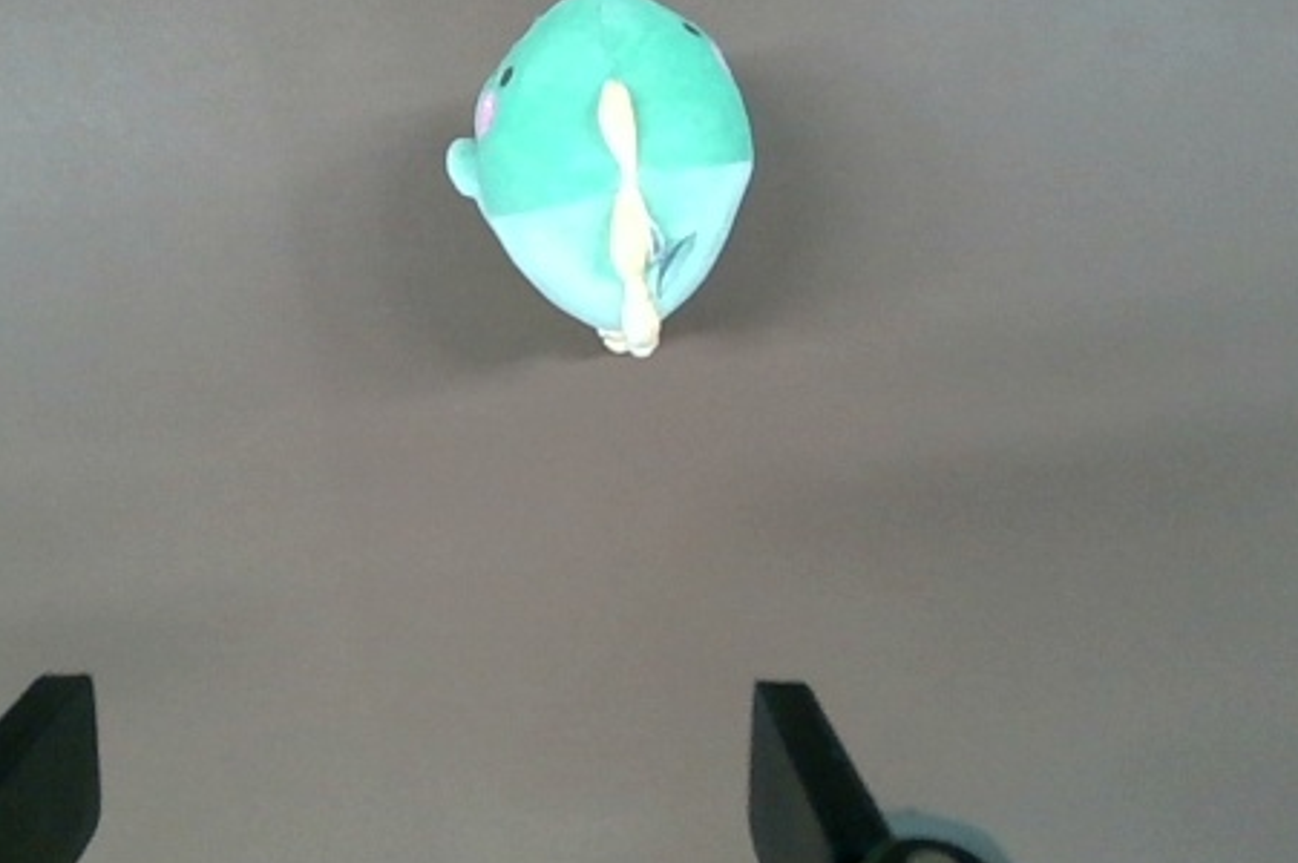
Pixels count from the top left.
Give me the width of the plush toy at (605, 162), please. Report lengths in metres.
About 0.105 metres
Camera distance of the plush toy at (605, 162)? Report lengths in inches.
About 15.0 inches
